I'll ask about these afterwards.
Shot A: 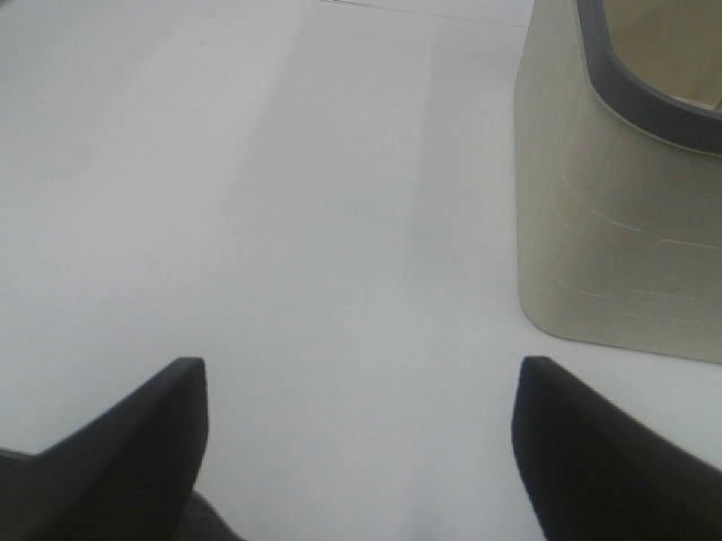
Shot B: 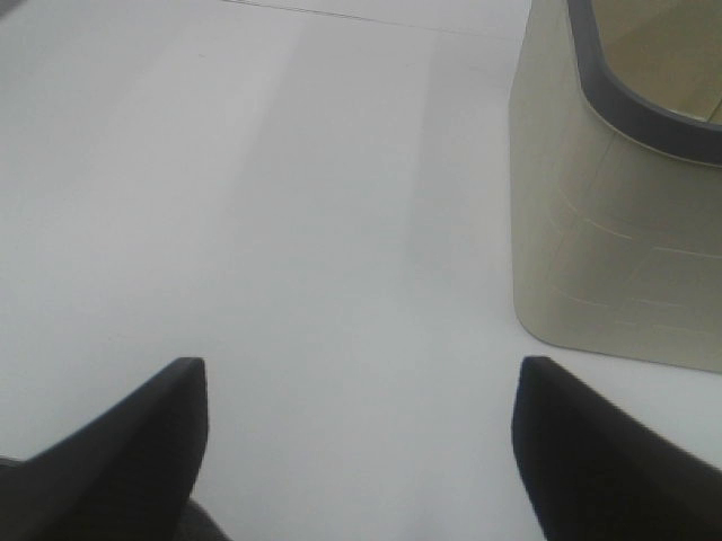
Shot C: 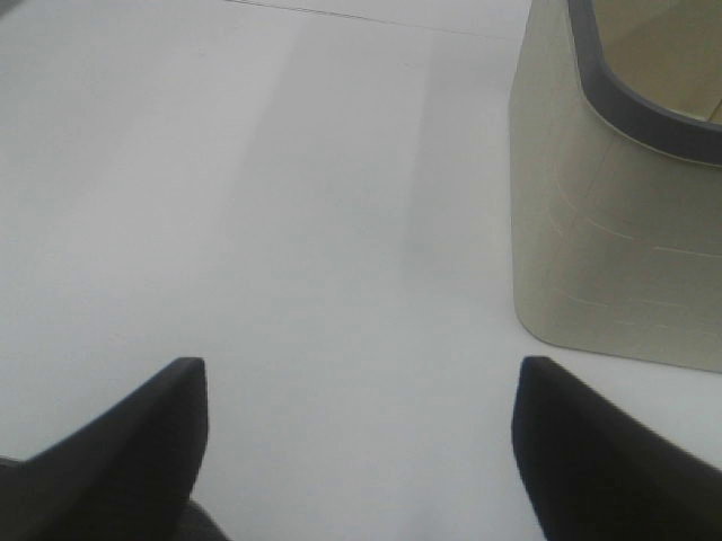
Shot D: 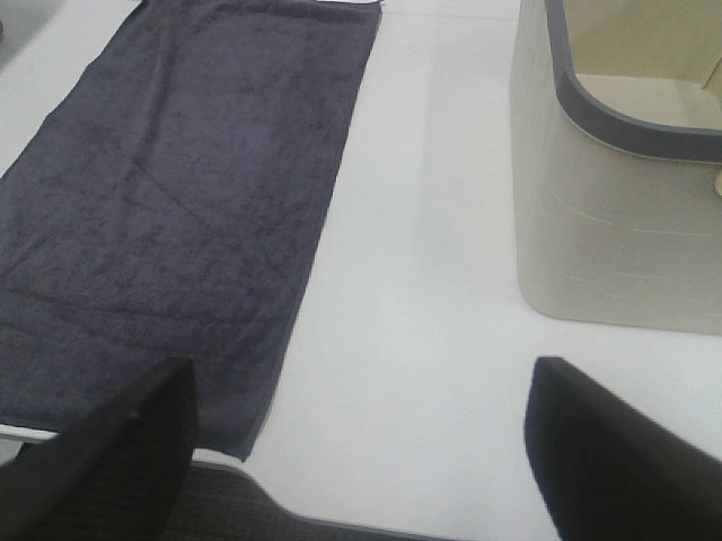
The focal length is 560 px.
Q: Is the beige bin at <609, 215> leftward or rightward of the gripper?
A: right
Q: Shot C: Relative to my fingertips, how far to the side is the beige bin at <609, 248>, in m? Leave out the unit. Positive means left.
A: -0.141
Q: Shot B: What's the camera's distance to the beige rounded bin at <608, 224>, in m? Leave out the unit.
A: 0.302
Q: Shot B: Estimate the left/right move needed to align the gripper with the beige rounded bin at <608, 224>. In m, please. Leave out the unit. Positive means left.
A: -0.135
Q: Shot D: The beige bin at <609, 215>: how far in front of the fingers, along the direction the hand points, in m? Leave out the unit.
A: 0.217
